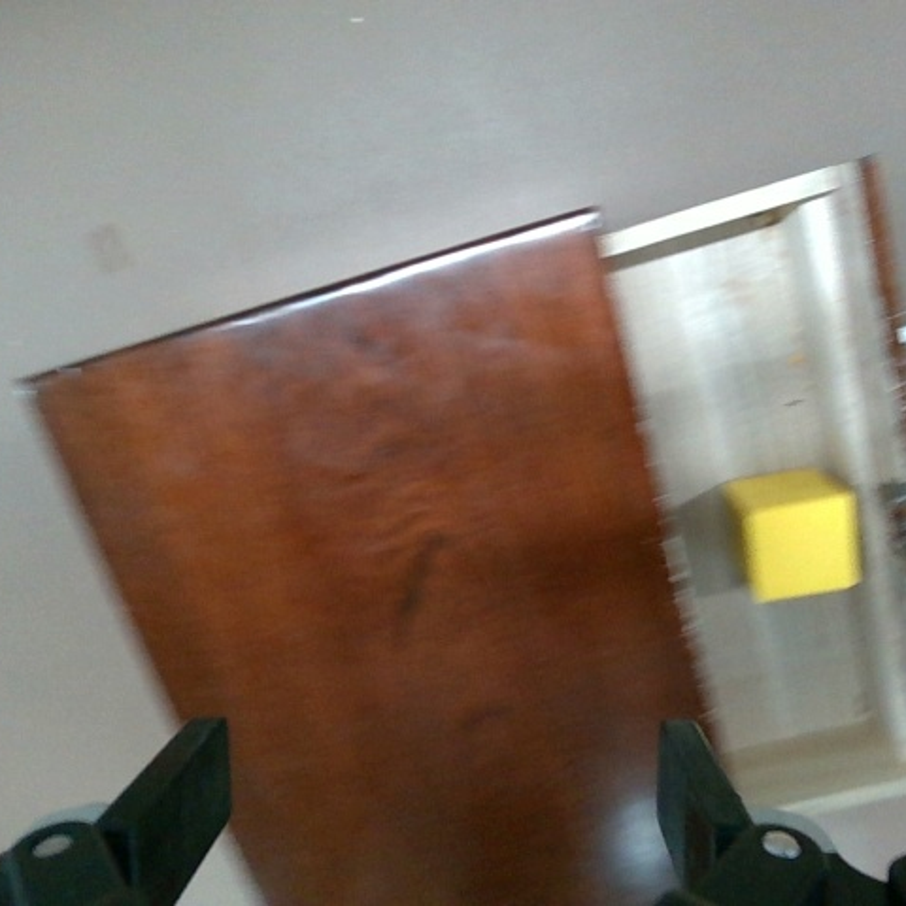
(1) In 3D, how far are the fingertips from the yellow block near x=797, y=518? Round it. Spell it out.
Solution: twenty-five centimetres
